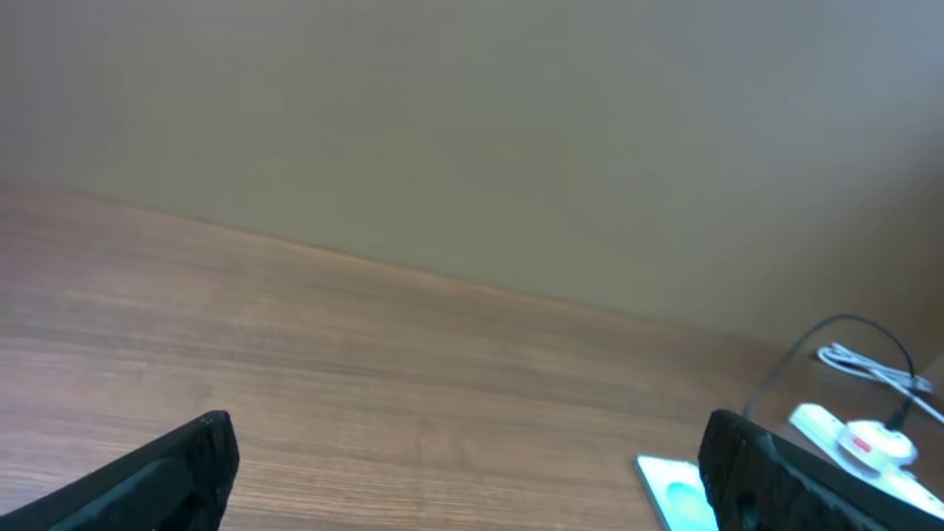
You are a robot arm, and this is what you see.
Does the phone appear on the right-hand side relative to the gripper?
yes
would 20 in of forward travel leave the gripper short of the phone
no
